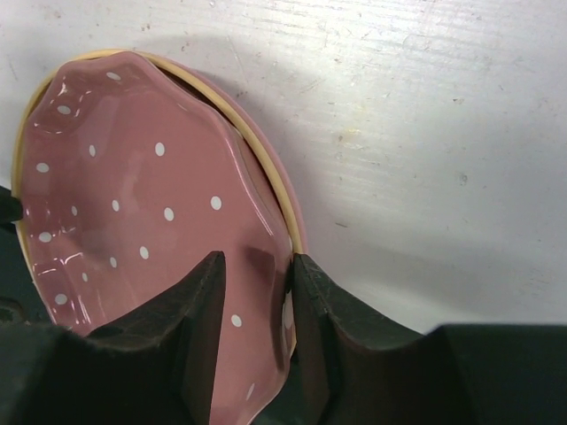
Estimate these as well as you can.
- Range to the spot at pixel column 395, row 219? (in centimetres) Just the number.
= 18.0
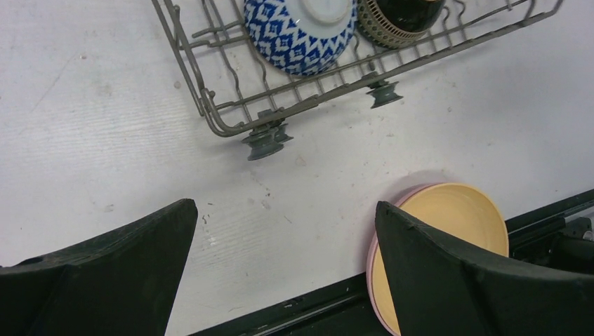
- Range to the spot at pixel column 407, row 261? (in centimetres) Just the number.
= 10.5
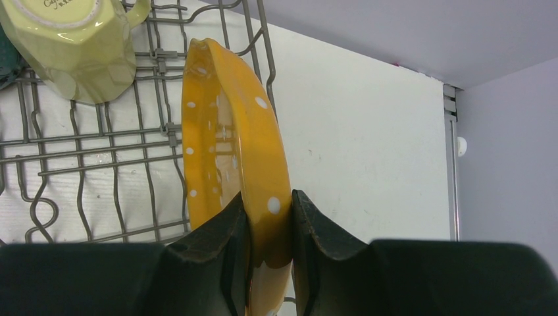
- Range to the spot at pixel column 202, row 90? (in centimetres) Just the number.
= 23.1
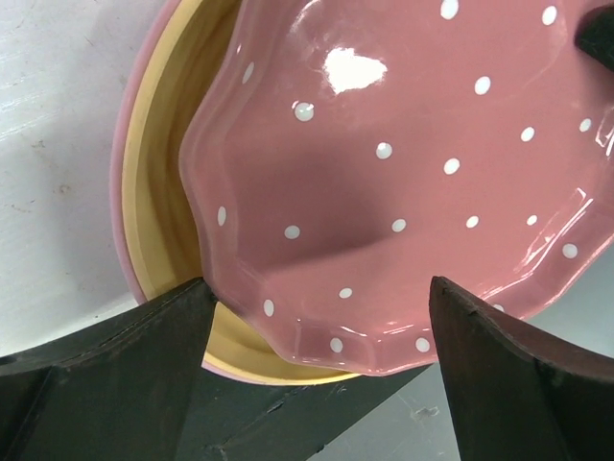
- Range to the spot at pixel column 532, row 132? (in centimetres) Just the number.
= 16.2
